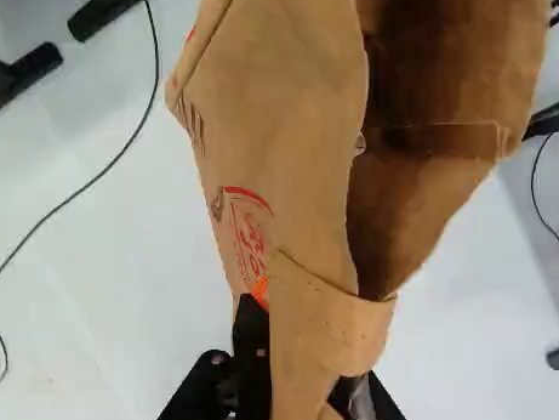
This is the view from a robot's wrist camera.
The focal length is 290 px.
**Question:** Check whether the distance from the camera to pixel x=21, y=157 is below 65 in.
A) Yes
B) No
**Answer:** A

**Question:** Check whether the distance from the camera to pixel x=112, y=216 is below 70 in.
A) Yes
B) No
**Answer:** A

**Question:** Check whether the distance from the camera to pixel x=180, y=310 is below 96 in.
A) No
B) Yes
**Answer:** B

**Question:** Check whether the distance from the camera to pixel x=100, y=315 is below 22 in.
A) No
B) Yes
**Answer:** A

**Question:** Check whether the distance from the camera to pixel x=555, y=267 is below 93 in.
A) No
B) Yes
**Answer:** B

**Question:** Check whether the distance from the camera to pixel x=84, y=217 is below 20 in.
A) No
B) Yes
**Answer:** A

